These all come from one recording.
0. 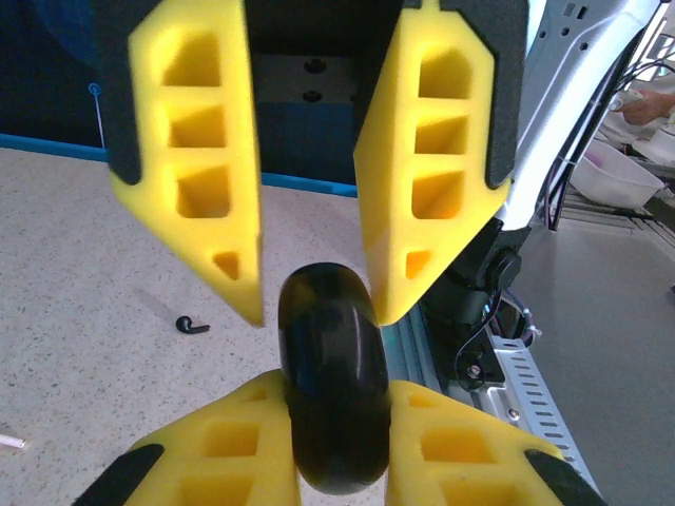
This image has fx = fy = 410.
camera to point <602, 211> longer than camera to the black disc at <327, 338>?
yes
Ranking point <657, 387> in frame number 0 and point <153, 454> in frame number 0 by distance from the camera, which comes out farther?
point <657, 387> in frame number 0
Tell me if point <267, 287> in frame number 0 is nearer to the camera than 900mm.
yes
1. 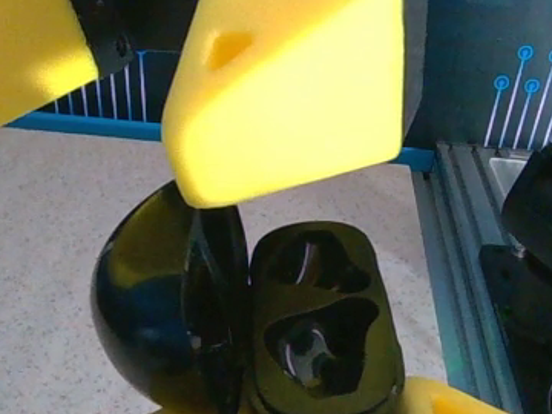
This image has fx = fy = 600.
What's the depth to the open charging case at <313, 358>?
approximately 82mm
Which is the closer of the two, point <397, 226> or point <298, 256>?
point <298, 256>
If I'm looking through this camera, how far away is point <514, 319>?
approximately 455mm
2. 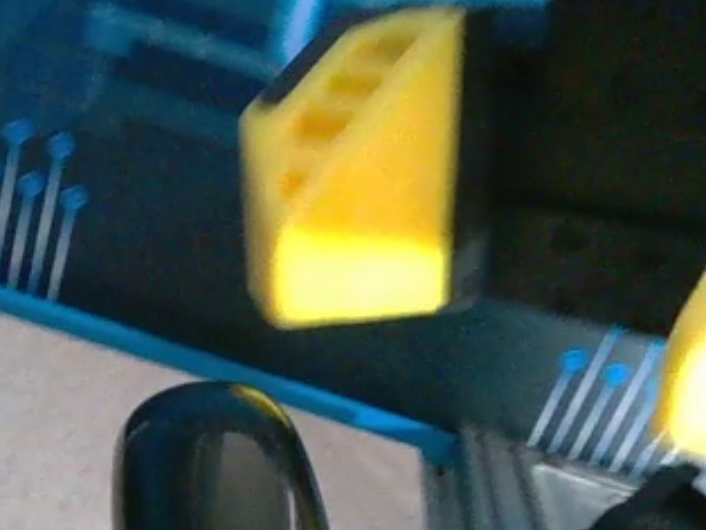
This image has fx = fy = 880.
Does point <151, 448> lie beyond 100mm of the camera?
no
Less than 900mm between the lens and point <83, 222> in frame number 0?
yes
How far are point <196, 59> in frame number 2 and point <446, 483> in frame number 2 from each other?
approximately 379mm
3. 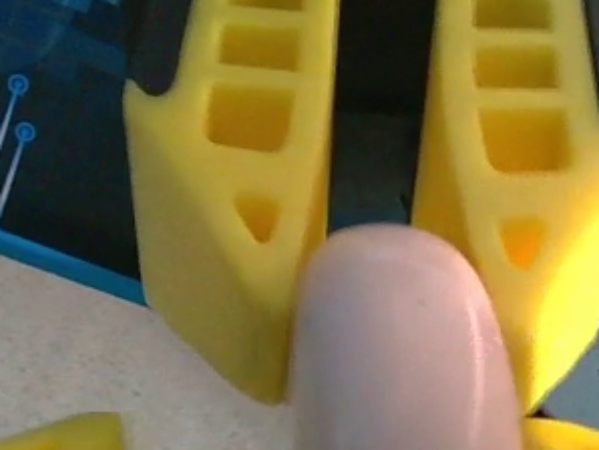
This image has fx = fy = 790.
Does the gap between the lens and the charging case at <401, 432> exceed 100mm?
no
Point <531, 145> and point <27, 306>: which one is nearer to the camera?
point <531, 145>
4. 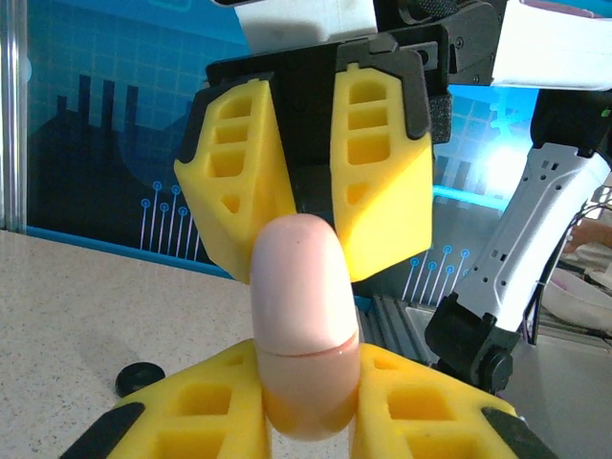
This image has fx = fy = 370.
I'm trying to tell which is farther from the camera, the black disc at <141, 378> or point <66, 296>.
point <66, 296>
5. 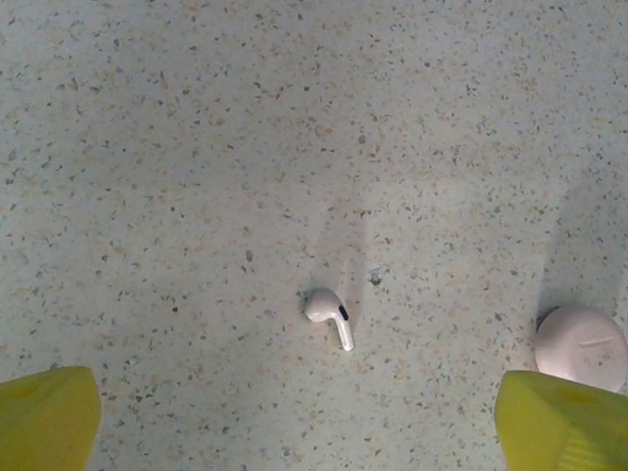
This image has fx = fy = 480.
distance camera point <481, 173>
approximately 269mm
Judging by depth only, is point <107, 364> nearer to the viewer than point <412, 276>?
yes
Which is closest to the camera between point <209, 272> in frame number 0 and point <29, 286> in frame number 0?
point <209, 272> in frame number 0
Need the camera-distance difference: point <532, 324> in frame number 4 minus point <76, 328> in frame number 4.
approximately 222mm
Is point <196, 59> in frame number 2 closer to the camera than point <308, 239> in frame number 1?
no
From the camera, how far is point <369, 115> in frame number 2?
approximately 146mm
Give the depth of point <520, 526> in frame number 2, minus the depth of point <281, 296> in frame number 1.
543mm
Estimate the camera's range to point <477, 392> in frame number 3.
approximately 68mm
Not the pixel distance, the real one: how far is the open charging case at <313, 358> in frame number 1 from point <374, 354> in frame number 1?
approximately 10mm
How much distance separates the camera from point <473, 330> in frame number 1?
approximately 480mm
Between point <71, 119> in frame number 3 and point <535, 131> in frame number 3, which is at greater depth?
point <71, 119> in frame number 3
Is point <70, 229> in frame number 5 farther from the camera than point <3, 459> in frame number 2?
no
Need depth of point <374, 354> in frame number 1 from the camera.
approximately 76mm
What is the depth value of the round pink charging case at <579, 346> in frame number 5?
approximately 247mm
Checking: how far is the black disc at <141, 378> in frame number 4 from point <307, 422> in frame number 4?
approximately 378mm
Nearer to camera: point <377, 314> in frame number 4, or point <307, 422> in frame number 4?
point <307, 422> in frame number 4
